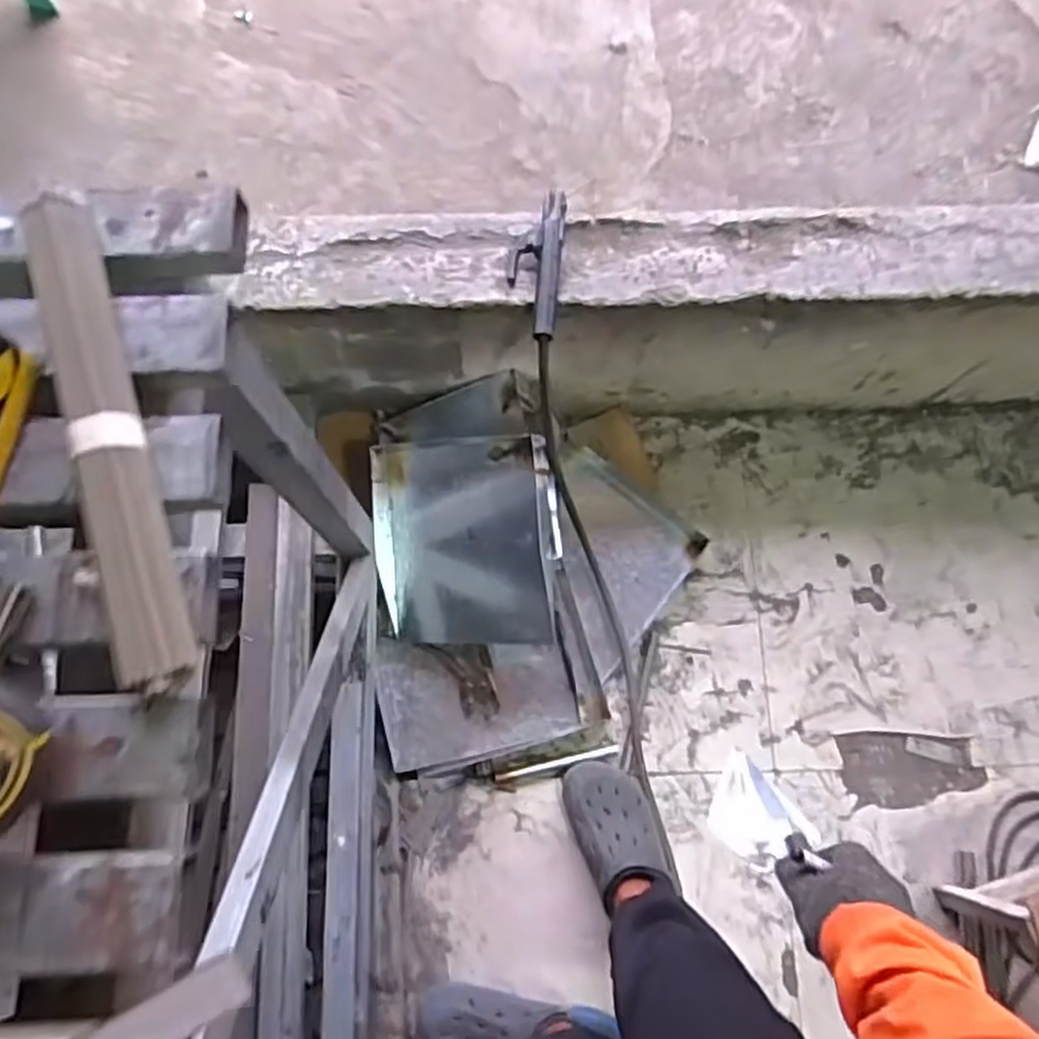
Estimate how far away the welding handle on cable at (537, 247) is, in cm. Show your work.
Edge pixels: (551, 191), (538, 340)
Actual size ≈ 19.4 cm
Size in the image = √((551 - 538)² + (340 - 191)²) = 150 px
Focal length ≈ 770 px
Distance from the camera = focal length · actual size / size in the image = 770 · 19.4 / 150 = 99.6 cm
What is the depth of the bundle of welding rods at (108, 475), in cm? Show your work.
Edge pixels: (54, 193), (162, 691)
Actual size ≈ 27.1 cm
Size in the image = √((162 - 54)² + (691 - 193)²) = 510 px
Distance from the camera = focal length · actual size / size in the image = 770 · 27.1 / 510 = 40.9 cm
